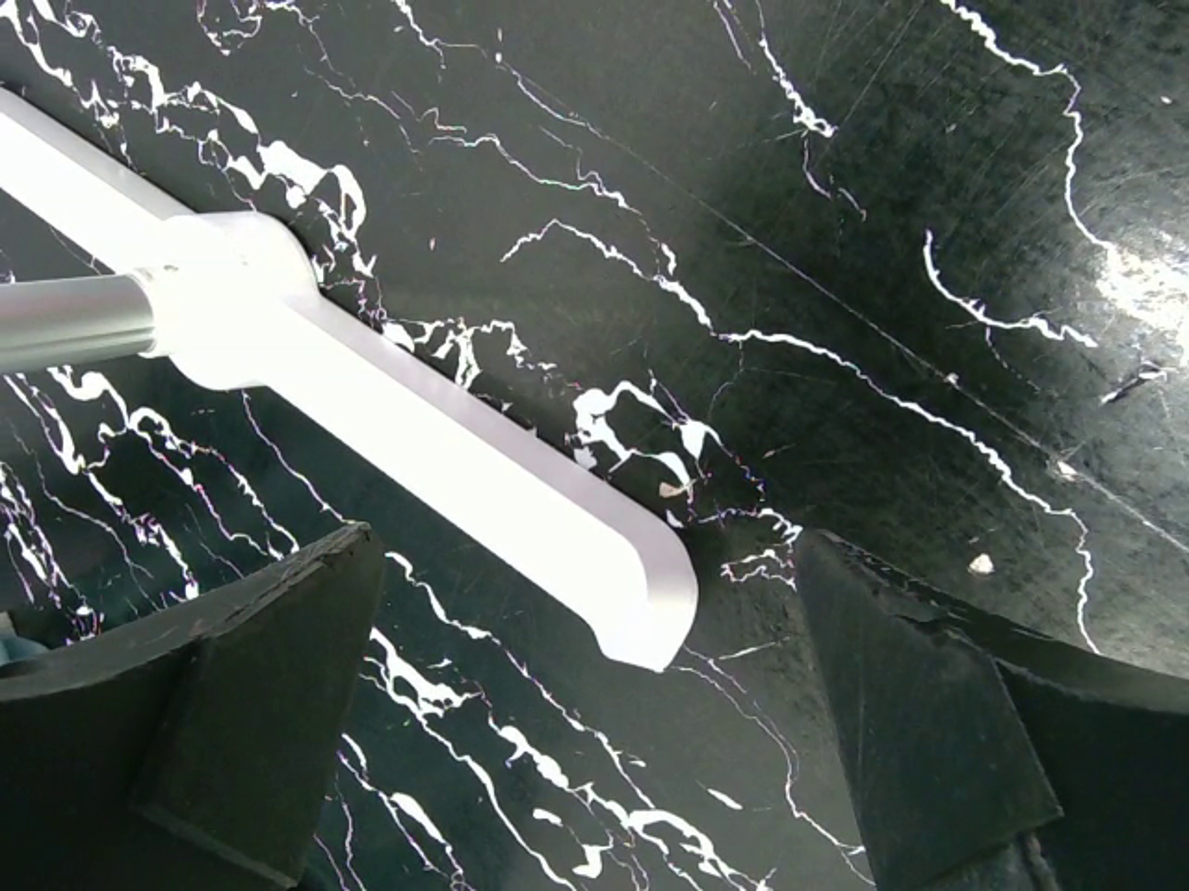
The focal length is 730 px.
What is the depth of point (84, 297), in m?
0.20
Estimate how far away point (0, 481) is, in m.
0.38
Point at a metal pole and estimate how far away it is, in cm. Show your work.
Pixel: (71, 320)
Endpoints: (71, 278), (78, 363)
Size in the image = sqrt((78 - 71)^2 + (363 - 278)^2) = 85 px
Actual size: about 2.4 cm
Distance from the camera = focal length * actual size / size in the image = 730 * 2.4 / 85 = 20.6 cm
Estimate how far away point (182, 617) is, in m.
0.09
